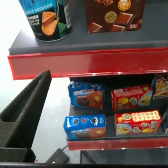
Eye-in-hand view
Question: Is the surface at x=93, y=108 less than 10 inches out from the lens? Return JSON.
Answer: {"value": false}

Question: Is the surface at x=146, y=118 less than 40 inches out from the lens? Return JSON.
Answer: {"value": true}

Question: Is the surface at x=81, y=64 less than 20 inches out from the lens? Return JSON.
Answer: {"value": true}

Question: Is the surface at x=120, y=85 less than 13 inches out from the lens? Return JSON.
Answer: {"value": false}

Question: Is the surface at x=115, y=137 less than 10 inches out from the lens? Return JSON.
Answer: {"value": false}

Question: Is the surface at x=80, y=92 less than 30 inches out from the lens? Return JSON.
Answer: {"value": true}

Question: Give me the range from the camera to the surface at x=93, y=136. (Unit: inches) Return JSON.
Answer: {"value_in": 21.3}

Question: Give me the direct distance from the surface at x=93, y=108 to the surface at x=80, y=92. (Unit: inches) Return JSON.
Answer: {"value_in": 3.8}

